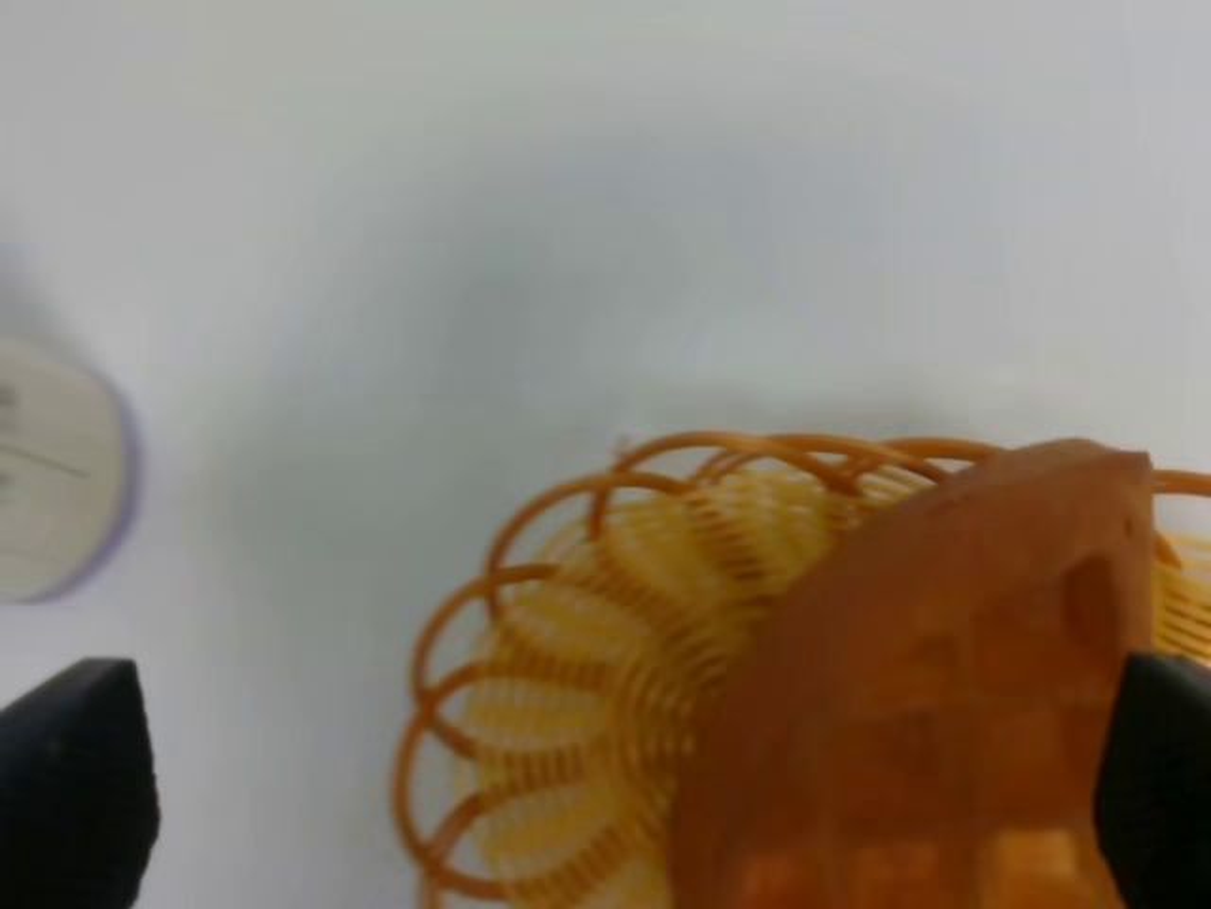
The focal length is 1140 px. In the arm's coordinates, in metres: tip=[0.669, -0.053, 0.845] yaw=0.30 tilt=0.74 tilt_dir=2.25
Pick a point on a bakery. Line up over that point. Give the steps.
Bakery: at (926, 701)
Spot straight below the gripper: (763, 770)
Offset right in the picture ≈ 0.025 m
Offset up in the picture ≈ 0.010 m
Picture right, in the arm's axes = (cos(yaw), sin(yaw)) = (cos(0.30), sin(0.30)) = (0.955, 0.296)
Picture up, in the arm's axes = (-sin(yaw), cos(yaw)) = (-0.296, 0.955)
Move = offset right × picture right + offset up × picture up = 0.025 × (0.955, 0.296) + 0.010 × (-0.296, 0.955) = (0.021, 0.017) m
Goal = tip + move = (0.669, -0.053) + (0.021, 0.017) = (0.690, -0.036) m
Distance to move = √(0.021² + 0.017²) = 0.027 m
Lined up to begin with (within 0.02 m)? 0.027 ≥ 0.02, so no
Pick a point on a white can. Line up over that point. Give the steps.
White can: at (57, 474)
Spot straight below the gripper: (763, 770)
Offset right in the picture ≈ -0.180 m
Offset up in the picture ≈ 0.075 m
Picture right, in the arm's axes = (cos(yaw), sin(yaw)) = (cos(0.30), sin(0.30)) = (0.955, 0.296)
Picture up, in the arm's axes = (-sin(yaw), cos(yaw)) = (-0.296, 0.955)
Move = offset right × picture right + offset up × picture up = -0.180 × (0.955, 0.296) + 0.075 × (-0.296, 0.955) = (-0.194, 0.018) m
Goal = tip + move = (0.669, -0.053) + (-0.194, 0.018) = (0.475, -0.035) m
Distance to move = √((-0.194)² + 0.018²) = 0.195 m
Lined up to begin with (within 0.02 m)? 0.195 ≥ 0.02, so no
